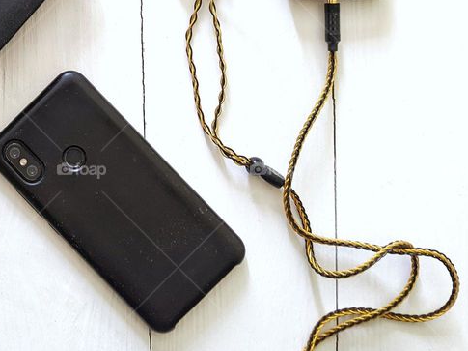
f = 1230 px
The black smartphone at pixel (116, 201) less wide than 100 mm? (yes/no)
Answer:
yes
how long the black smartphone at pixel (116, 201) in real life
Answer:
159 mm
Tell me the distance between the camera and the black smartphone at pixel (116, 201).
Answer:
753 mm
